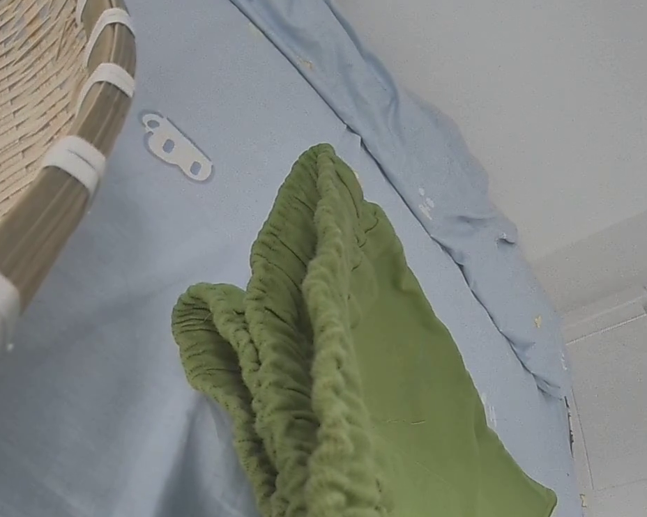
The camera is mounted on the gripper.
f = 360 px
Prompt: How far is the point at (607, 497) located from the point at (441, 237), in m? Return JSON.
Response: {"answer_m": 0.892}

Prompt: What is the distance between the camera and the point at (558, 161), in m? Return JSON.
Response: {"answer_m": 1.392}

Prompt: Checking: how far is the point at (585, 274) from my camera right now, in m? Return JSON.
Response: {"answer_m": 1.389}

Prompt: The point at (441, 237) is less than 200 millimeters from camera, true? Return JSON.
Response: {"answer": false}

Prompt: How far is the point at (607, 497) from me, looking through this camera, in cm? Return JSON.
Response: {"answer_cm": 67.2}

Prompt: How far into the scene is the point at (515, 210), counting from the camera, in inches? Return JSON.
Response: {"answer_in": 61.2}

